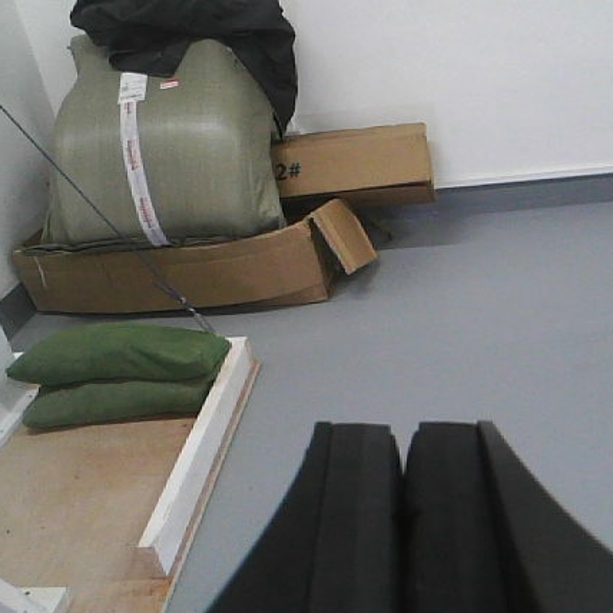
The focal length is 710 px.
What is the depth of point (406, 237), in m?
2.404
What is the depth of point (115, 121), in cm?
189.1
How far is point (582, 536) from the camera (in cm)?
9.9
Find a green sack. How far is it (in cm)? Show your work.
Pixel: (122, 348)
Endpoints: (18, 357), (228, 347)
Size in the image = sqrt((228 - 18)**2 + (357 - 347)**2) = 210 px
Actual size ~ 46.4 cm
Depth = focal length * actual size / size in the image = 710 * 46.4 / 210 = 156.9 cm
